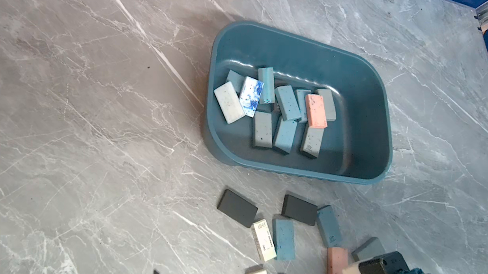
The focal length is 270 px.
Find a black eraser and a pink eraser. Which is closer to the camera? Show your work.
Black eraser: at (234, 206), depth ≈ 31.2 cm
Pink eraser: at (313, 99), depth ≈ 36.9 cm
Comparison: 31.2 < 36.9
Closer: black eraser
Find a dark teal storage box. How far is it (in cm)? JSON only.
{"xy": [311, 65], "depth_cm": 37.1}
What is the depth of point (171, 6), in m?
0.363
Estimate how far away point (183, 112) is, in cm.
33.1
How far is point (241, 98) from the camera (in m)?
0.339
